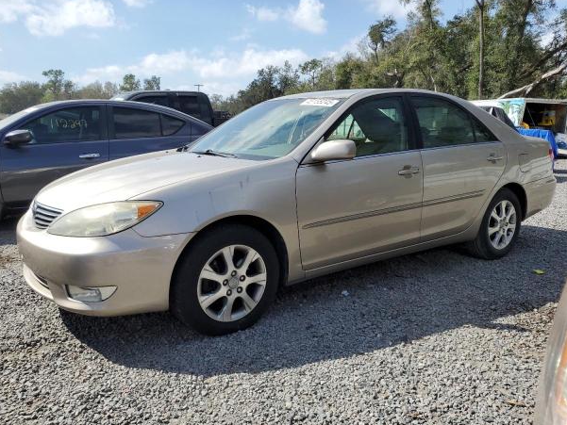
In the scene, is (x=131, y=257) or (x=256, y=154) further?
(x=256, y=154)

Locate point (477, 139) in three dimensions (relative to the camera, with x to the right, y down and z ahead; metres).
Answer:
(1.76, -0.66, 4.34)

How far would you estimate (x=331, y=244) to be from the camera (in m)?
3.40

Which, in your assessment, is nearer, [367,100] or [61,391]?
[61,391]

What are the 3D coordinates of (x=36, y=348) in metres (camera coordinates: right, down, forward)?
(-1.51, 0.83, 2.91)

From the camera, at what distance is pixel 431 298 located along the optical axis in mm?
3677

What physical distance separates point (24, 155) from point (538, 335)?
18.1 ft

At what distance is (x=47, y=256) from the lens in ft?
9.10

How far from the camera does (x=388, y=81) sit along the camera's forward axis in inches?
1733

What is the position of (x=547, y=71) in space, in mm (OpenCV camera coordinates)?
(17137, -9178, 31052)

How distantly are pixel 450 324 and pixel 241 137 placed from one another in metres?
2.08

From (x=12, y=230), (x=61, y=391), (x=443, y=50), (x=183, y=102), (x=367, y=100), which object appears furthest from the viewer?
(x=443, y=50)

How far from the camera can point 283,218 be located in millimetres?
3142

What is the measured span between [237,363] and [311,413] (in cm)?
61

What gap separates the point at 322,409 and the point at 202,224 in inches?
48.3

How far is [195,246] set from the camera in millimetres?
2847

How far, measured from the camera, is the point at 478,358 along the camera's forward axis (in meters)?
2.78

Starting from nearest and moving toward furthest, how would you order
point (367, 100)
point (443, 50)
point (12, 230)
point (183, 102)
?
1. point (367, 100)
2. point (12, 230)
3. point (183, 102)
4. point (443, 50)

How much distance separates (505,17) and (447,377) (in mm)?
32403

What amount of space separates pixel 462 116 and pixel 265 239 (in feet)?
7.80

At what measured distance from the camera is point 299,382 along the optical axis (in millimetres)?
2551

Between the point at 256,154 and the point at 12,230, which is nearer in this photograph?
the point at 256,154

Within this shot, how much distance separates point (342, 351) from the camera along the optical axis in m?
2.86
